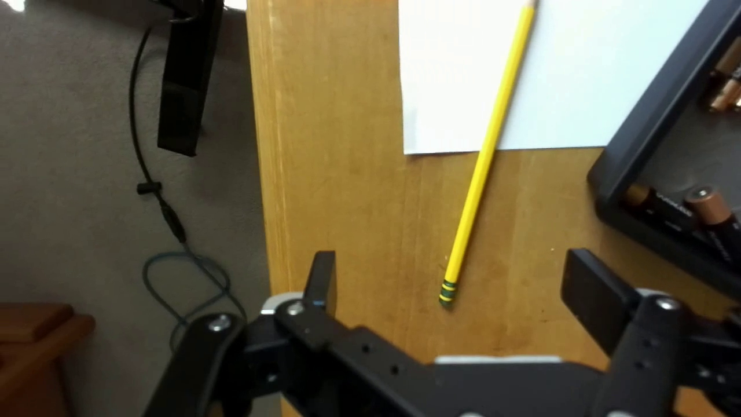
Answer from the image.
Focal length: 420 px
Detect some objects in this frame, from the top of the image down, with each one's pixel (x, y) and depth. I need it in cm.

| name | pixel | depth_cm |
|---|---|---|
| white paper sheet | [587, 63] | 20.7 |
| black tray | [669, 101] | 17.5 |
| brown wooden furniture | [336, 175] | 22.6 |
| black copper battery | [646, 201] | 21.1 |
| black copper battery | [722, 227] | 21.1 |
| brown wooden furniture | [33, 337] | 101.9 |

